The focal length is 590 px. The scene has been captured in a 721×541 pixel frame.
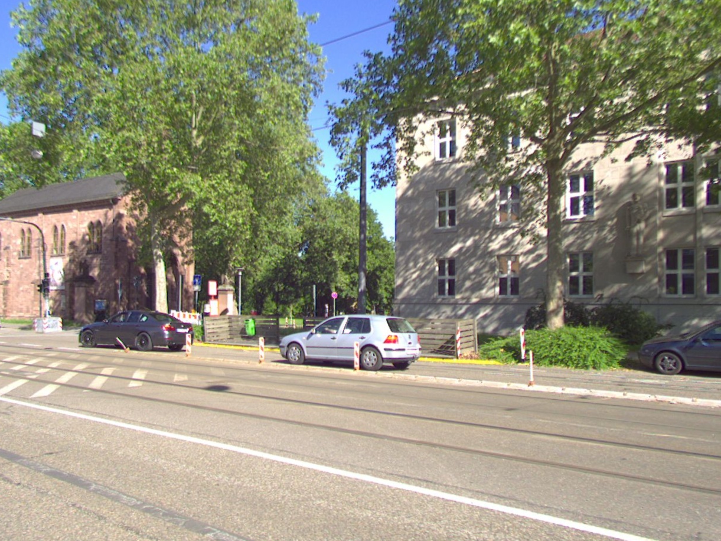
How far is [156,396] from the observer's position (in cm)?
1057

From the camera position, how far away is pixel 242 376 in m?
14.3

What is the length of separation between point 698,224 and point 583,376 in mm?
11976

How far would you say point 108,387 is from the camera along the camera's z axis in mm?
11777

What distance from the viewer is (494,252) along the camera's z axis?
29437 mm

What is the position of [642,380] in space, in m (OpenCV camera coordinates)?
(7.29, 2.79, 16.02)

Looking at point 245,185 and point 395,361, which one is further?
point 245,185

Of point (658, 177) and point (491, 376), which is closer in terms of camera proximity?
point (491, 376)

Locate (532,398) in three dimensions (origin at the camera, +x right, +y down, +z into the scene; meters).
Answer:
(3.21, 2.34, 11.32)

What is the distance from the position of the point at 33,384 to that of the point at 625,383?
1421 centimetres

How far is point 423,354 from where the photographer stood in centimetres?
1490

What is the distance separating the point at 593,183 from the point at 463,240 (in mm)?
6329

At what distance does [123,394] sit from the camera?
422 inches

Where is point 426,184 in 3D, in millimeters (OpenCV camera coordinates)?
(3390, -4391, 31798)

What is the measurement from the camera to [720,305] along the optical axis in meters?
24.2

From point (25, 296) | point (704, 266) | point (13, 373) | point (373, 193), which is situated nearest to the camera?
point (13, 373)

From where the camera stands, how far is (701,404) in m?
11.2

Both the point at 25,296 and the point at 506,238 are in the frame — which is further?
the point at 25,296

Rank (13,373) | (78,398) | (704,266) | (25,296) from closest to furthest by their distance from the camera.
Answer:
(78,398) < (13,373) < (704,266) < (25,296)

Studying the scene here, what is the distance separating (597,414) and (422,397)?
9.69 ft

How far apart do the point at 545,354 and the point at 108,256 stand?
1419 inches

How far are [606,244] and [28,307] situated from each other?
4481 cm

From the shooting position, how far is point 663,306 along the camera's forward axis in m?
25.3
